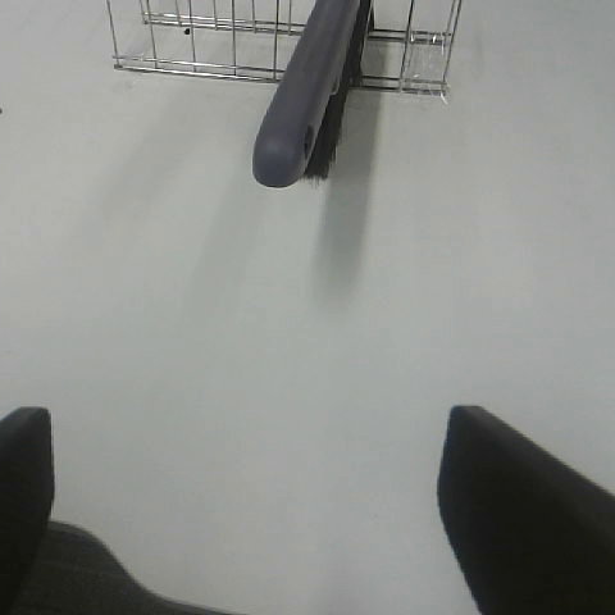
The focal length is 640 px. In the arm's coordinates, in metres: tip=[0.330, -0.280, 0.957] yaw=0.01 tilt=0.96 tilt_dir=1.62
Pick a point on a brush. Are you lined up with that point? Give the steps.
Brush: pixel (310, 90)
Where the gripper would land if it went straight down: below the image
Gap right in the image ≈ 0.033 m
Gap up in the image ≈ 0.244 m
Image right, in the arm's axes = (cos(yaw), sin(yaw)) = (cos(0.01), sin(0.01)) = (1.000, 0.010)
Image up, in the arm's axes = (-sin(yaw), cos(yaw)) = (-0.010, 1.000)
Move = gap right * image right + gap up * image up = 0.033 * (1.000, 0.010) + 0.244 * (-0.010, 1.000) = (0.031, 0.244) m
New position = tip + move = (0.330, -0.280) + (0.031, 0.244) = (0.361, -0.036) m
Length of the move = sqrt(0.031^2 + 0.244^2) = 0.246 m
Lined up (within 0.02 m)? 0.246 >= 0.02, so no
